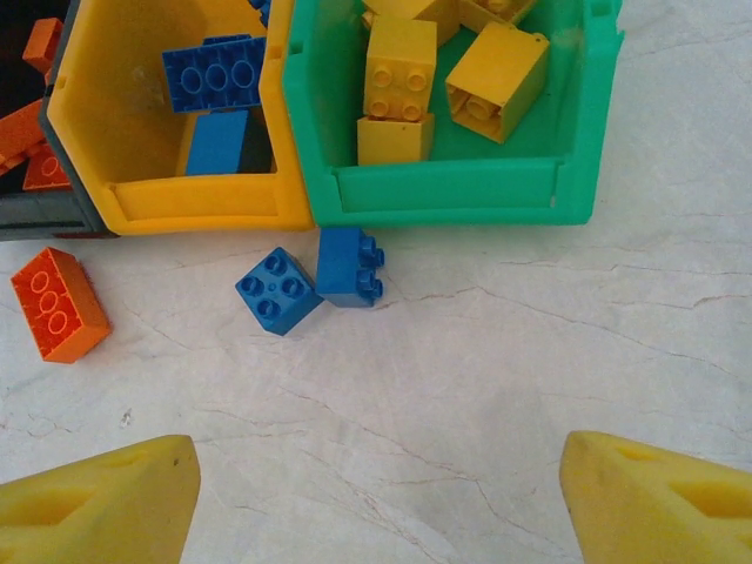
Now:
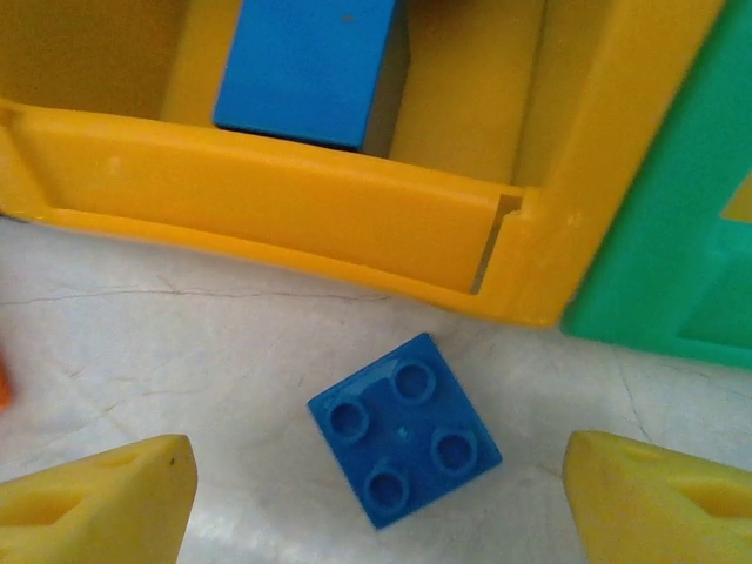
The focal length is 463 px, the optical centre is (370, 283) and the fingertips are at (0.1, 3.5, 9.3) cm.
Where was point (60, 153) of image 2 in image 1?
[132, 198]
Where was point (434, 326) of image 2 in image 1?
[283, 244]
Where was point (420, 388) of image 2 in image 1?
[274, 264]
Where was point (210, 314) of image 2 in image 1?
[199, 272]
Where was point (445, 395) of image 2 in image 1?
[284, 266]
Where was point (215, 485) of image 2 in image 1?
[206, 348]
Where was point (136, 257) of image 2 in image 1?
[165, 254]
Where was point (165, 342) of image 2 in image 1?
[179, 289]
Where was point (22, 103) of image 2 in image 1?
[118, 183]
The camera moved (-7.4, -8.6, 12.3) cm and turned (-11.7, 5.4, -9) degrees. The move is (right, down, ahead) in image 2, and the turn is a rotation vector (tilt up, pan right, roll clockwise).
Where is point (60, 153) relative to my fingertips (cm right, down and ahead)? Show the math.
Match in image 1: (132, 198)
Lens distortion: small
Without the rotation = (132, 198) rotated by (11.7, -5.4, 9) degrees = (80, 41)
Parallax in y = 41 - 153 = -112 px
Pixels from centre = 41 - 283 = -242 px
Depth = (focal length * move down - pixels from centre * move ahead) / parallax = (463 * (-8.6) - (-242) * 12.3) / (-112) = (-3981.8 - (-2976.6)) / (-112) = -1005.2 / (-112) = 9.0 cm
Right of the camera = (x - centre x) * depth / focal length = (60 - 370) * 9.0 / 463 = -6.0 cm
Down from the camera = (y - centre y) * depth / focal length = (153 - 283) * 9.0 / 463 = -2.5 cm
From the fingertips = (right, down, depth) - fingertips = (-6.0, -2.5, 9.0) - (0.1, 3.5, 9.3) = (-6.1, -6.0, -0.3) cm
Between the fingers? no
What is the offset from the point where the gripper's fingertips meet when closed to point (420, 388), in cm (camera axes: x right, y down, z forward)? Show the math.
Match in image 1: (274, 264)
Lens distortion: small
Without the rotation = (274, 264) rotated by (11.7, -5.4, 9) degrees = (236, 146)
Parallax in y = 146 - 388 = -242 px
Pixels from centre = 146 - 283 = -137 px
Depth = (focal length * move down - pixels from centre * move ahead) / parallax = (463 * (-8.6) - (-137) * 12.3) / (-242) = (-3981.8 - (-1685.1)) / (-242) = -2296.7 / (-242) = 9.5 cm
Right of the camera = (x - centre x) * depth / focal length = (420 - 370) * 9.5 / 463 = 1.0 cm
Down from the camera = (y - centre y) * depth / focal length = (388 - 283) * 9.5 / 463 = 2.2 cm
From the fingertips = (right, down, depth) - fingertips = (1.0, 2.2, 9.5) - (0.1, 3.5, 9.3) = (0.9, -1.3, 0.2) cm
Between the fingers? maybe
